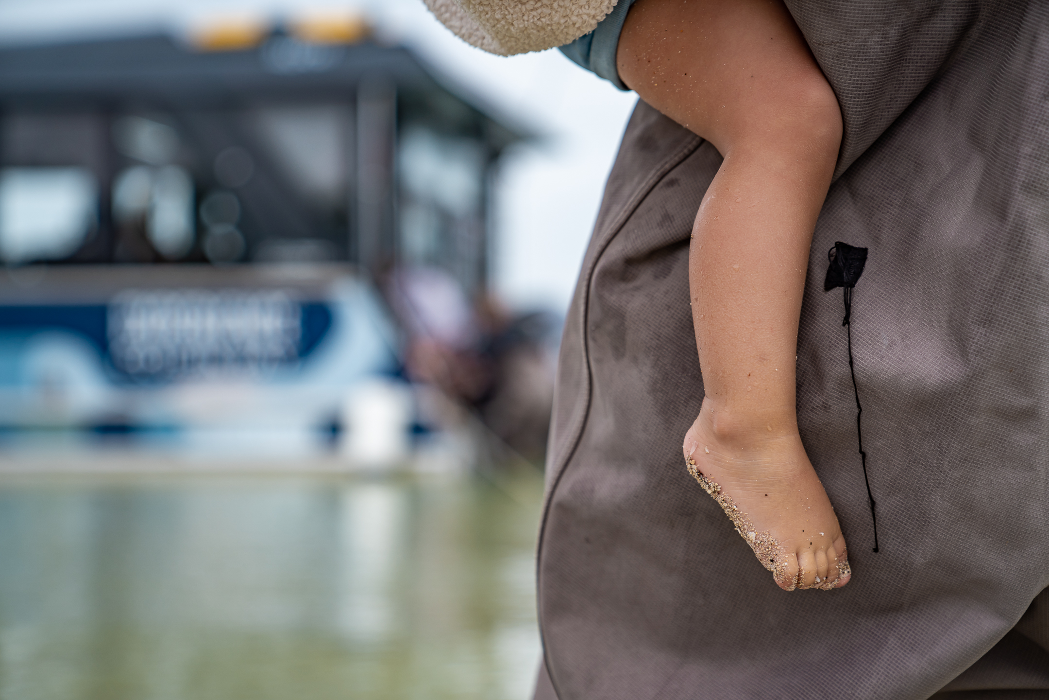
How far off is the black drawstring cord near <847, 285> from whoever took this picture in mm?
866
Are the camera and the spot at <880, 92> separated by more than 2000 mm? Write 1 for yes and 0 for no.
0
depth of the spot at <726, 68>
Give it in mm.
868
